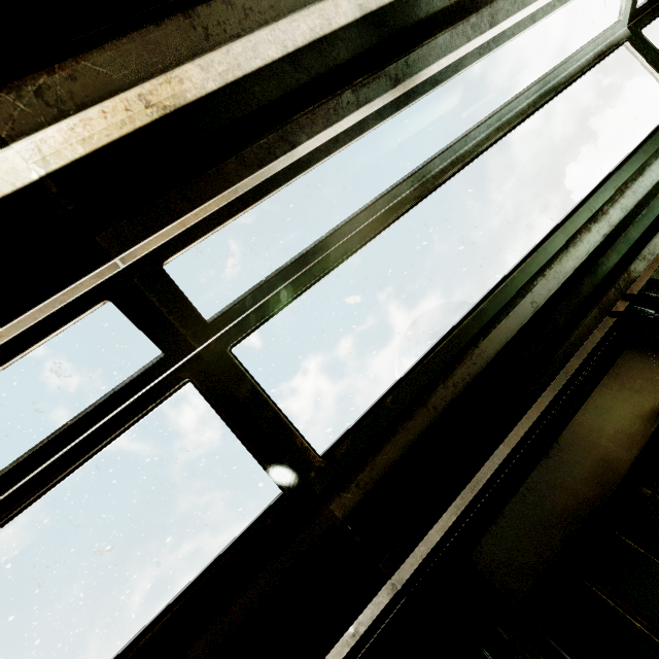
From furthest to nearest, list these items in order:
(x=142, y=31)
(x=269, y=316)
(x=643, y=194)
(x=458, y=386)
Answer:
(x=643, y=194)
(x=458, y=386)
(x=269, y=316)
(x=142, y=31)

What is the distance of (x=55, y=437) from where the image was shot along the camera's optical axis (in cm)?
114

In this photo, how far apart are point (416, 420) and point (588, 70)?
2587 mm

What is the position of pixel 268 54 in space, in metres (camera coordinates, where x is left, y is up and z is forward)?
(0.20, 0.90, 1.08)

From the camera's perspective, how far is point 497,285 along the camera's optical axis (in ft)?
5.51

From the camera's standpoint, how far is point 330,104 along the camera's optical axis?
126 cm

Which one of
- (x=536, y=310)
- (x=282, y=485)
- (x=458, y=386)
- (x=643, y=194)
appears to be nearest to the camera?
(x=282, y=485)

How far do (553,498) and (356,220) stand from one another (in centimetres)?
146

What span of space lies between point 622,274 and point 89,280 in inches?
100

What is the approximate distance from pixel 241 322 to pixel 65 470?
0.80m

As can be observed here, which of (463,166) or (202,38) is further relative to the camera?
(463,166)

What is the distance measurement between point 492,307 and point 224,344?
4.24 ft

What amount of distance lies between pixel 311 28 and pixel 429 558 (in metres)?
2.02

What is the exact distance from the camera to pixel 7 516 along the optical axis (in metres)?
1.11

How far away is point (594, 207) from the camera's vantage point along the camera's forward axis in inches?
75.7

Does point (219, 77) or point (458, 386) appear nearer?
point (219, 77)

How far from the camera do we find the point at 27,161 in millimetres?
846

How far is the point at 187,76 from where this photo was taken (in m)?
0.97

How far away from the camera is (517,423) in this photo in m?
1.54

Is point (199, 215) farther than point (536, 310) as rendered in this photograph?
No

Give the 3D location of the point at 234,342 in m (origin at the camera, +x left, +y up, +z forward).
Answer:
(0.40, -0.05, 1.37)

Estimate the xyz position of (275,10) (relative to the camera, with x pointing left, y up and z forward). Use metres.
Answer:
(0.17, 1.01, 1.04)

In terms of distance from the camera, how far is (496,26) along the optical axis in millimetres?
1614
